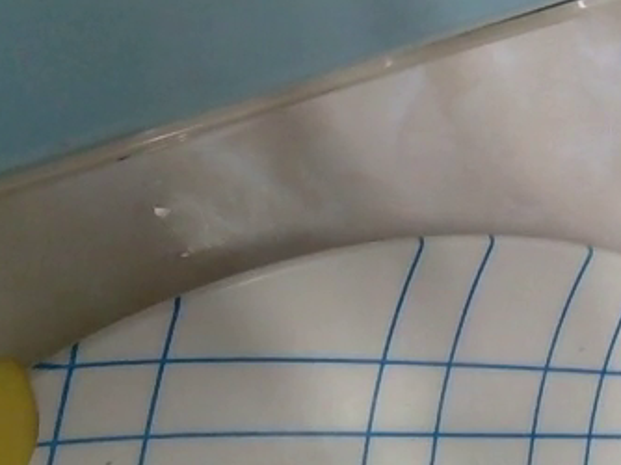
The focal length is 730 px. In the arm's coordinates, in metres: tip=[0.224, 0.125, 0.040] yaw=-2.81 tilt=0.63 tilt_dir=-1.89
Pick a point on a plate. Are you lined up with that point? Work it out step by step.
Plate: at (419, 404)
Going straight down, the gripper lands at: (316, 344)
Offset right in the image: about 0.019 m
Offset up in the image: about -0.012 m
Image right, in the arm's axes = (cos(yaw), sin(yaw)) = (cos(-2.81), sin(-2.81)) = (-0.946, -0.326)
Image up, in the arm's axes = (-sin(yaw), cos(yaw)) = (0.326, -0.946)
Move = offset right * image right + offset up * image up = 0.019 * (-0.946, -0.326) + (-0.012) * (0.326, -0.946) = (-0.022, 0.005) m
Target = tip + move = (0.224, 0.125) + (-0.022, 0.005) = (0.202, 0.130) m
Length of the move = sqrt((-0.022)^2 + 0.005^2) = 0.023 m
Lined up (within 0.02 m)? 0.023 >= 0.02, so no
